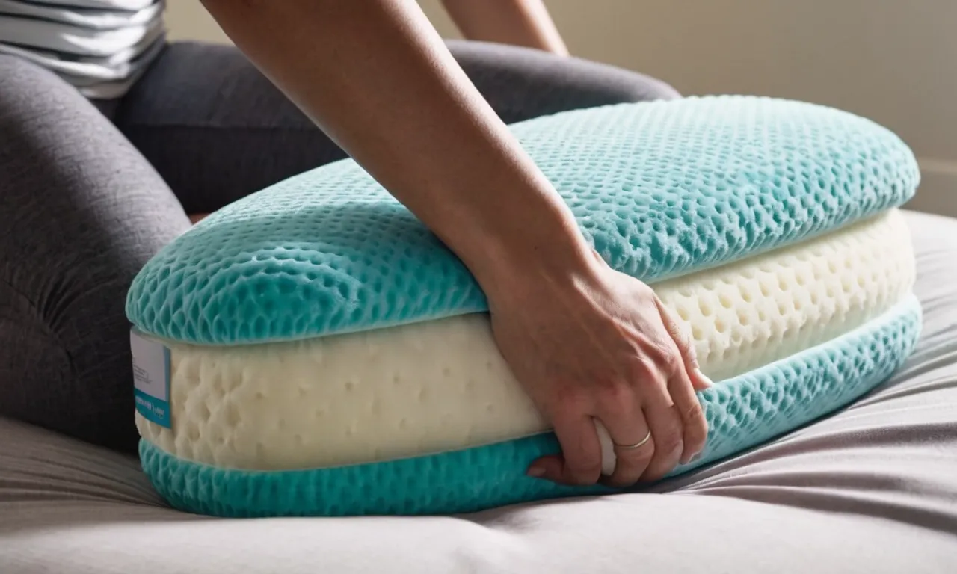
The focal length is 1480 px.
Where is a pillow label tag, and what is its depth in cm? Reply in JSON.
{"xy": [150, 379], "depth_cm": 93.6}
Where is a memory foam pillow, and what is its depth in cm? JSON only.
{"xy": [414, 355], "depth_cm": 89.6}
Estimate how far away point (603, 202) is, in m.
0.969
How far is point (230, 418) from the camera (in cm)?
89.3
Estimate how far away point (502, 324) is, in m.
0.909
